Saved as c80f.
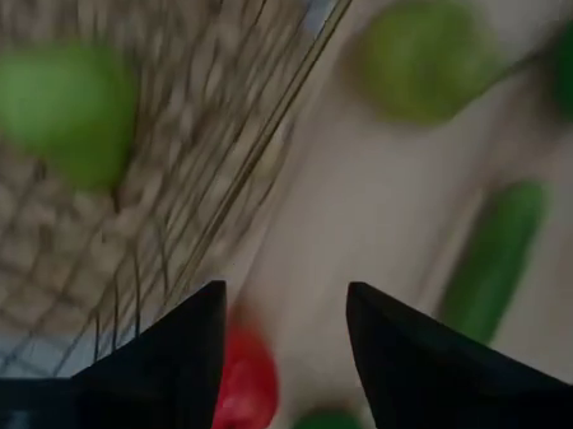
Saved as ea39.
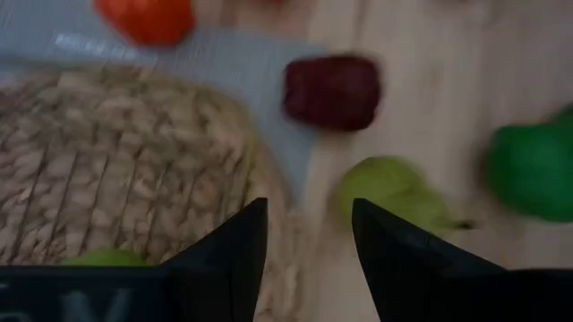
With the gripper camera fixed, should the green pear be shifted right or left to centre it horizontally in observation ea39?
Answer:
left
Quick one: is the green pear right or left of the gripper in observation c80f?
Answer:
left
